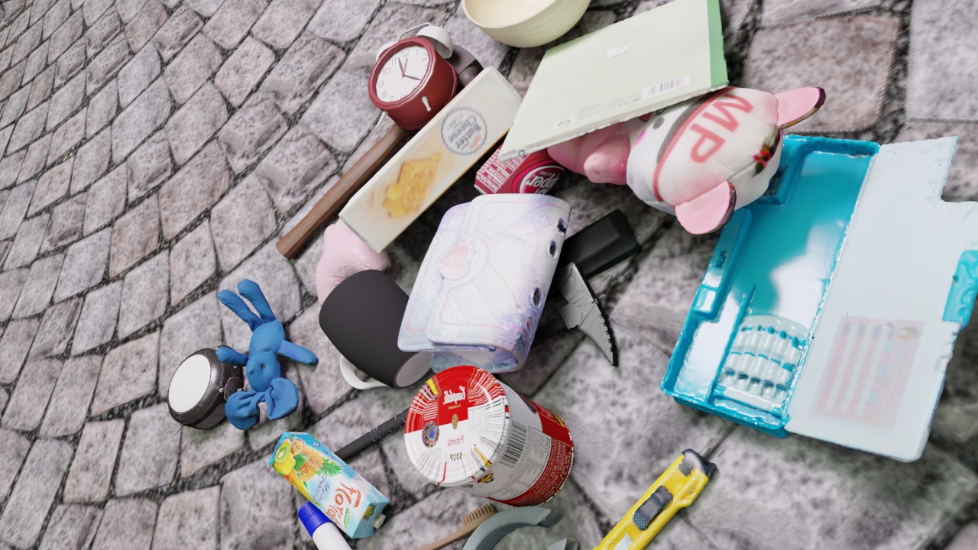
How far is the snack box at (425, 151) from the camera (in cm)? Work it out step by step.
Endpoints: (355, 234), (511, 86)
Physical size ≈ 21.9 cm
Size in pixels = √((511 - 355)² + (234 - 86)²) = 215 px
Focal length ≈ 700 px
Distance from the camera = focal length · physical size / size in pixels = 700 · 21.9 / 215 = 71.3 cm
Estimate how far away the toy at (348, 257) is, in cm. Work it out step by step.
Endpoints: (317, 294), (388, 255)
Physical size ≈ 8.7 cm
Size in pixels = √((388 - 317)² + (294 - 255)²) = 81 px
Distance from the camera = focal length · physical size / size in pixels = 700 · 8.7 / 81 = 75.2 cm
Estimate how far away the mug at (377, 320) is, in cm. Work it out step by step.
Endpoints: (340, 283), (419, 379)
Physical size ≈ 12.1 cm
Size in pixels = √((419 - 340)² + (379 - 283)²) = 124 px
Distance from the camera = focal length · physical size / size in pixels = 700 · 12.1 / 124 = 68.3 cm
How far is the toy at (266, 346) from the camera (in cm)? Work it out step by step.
Endpoints: (251, 280), (273, 420)
Physical size ≈ 15.3 cm
Size in pixels = √((273 - 251)² + (420 - 280)²) = 142 px
Distance from the camera = focal length · physical size / size in pixels = 700 · 15.3 / 142 = 75.4 cm
